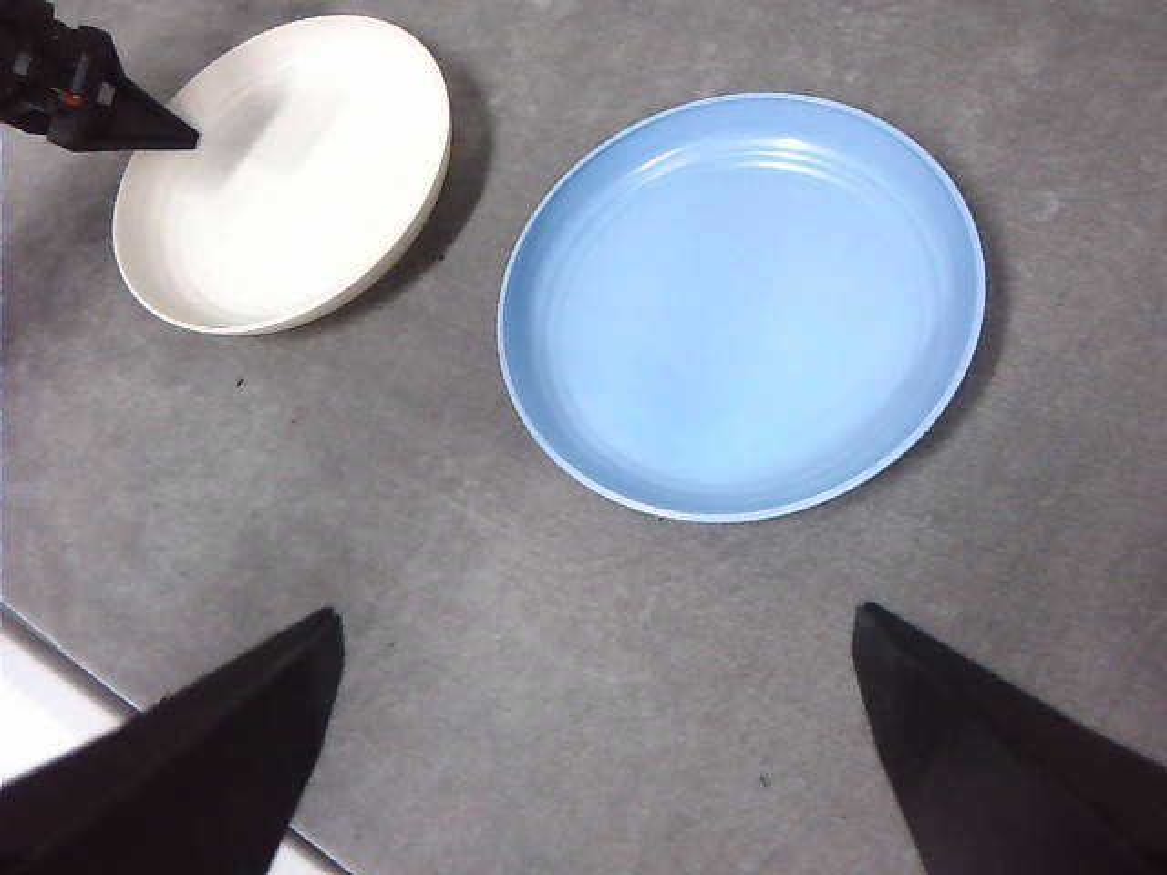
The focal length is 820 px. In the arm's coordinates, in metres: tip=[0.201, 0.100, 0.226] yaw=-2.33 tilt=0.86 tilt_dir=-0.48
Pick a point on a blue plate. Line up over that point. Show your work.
Blue plate: pixel (748, 301)
Going straight down, the gripper lands at: (767, 748)
Offset right in the image ~ 0.008 m, ignoring height (the point only appears left of the landing spot because of the viewpoint)
Offset up in the image ~ 0.182 m
Image right, in the arm's axes = (cos(yaw), sin(yaw)) = (cos(-2.33), sin(-2.33)) = (-0.688, -0.725)
Image up, in the arm's axes = (-sin(yaw), cos(yaw)) = (0.725, -0.688)
Move = offset right * image right + offset up * image up = 0.008 * (-0.688, -0.725) + 0.182 * (0.725, -0.688) = (0.126, -0.131) m
New position = tip + move = (0.201, 0.100) + (0.126, -0.131) = (0.327, -0.031) m
Length of the move = sqrt(0.126**2 + (-0.131)**2) = 0.182 m
Already lined up (within 0.02 m)? 0.182 >= 0.02, so no
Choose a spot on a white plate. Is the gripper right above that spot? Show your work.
White plate: pixel (294, 174)
Going straight down, the gripper lands at: (767, 748)
Offset right in the image ~ -0.232 m
Offset up in the image ~ 0.300 m
Image right, in the arm's axes = (cos(yaw), sin(yaw)) = (cos(-2.33), sin(-2.33)) = (-0.688, -0.725)
Image up, in the arm's axes = (-sin(yaw), cos(yaw)) = (0.725, -0.688)
Move = offset right * image right + offset up * image up = -0.232 * (-0.688, -0.725) + 0.300 * (0.725, -0.688) = (0.377, -0.038) m
New position = tip + move = (0.201, 0.100) + (0.377, -0.038) = (0.578, 0.062) m
Length of the move = sqrt(0.377**2 + (-0.038)**2) = 0.379 m
Lined up (within 0.02 m)? 0.379 >= 0.02, so no
